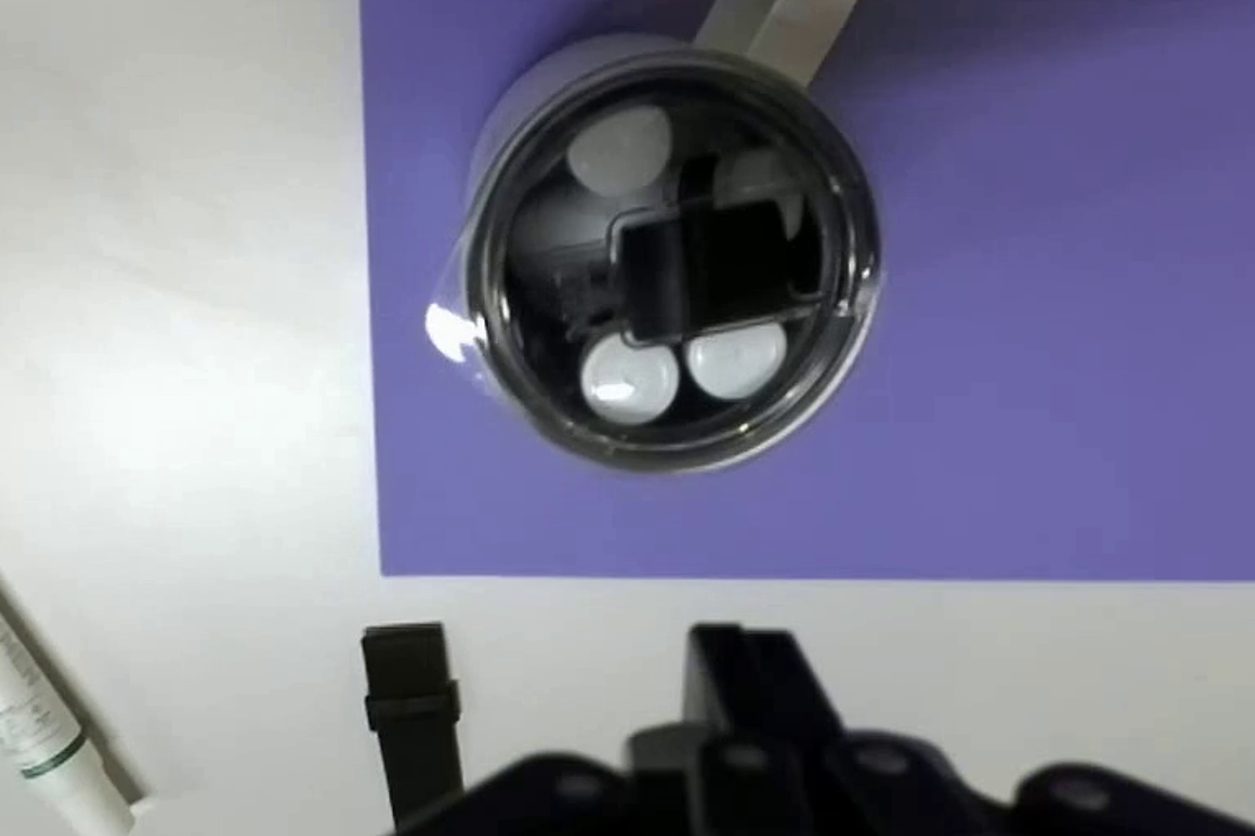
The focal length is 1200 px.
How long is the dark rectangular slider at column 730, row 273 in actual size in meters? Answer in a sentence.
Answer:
The longest side of the dark rectangular slider at column 730, row 273 is approximately 0.036 m.
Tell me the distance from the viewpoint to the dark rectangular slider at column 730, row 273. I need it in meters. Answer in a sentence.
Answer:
From where the picture was taken, the dark rectangular slider at column 730, row 273 is about 0.247 m away.
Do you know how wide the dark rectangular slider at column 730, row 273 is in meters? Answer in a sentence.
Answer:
The real-world width of the dark rectangular slider at column 730, row 273 is close to 0.024 m.
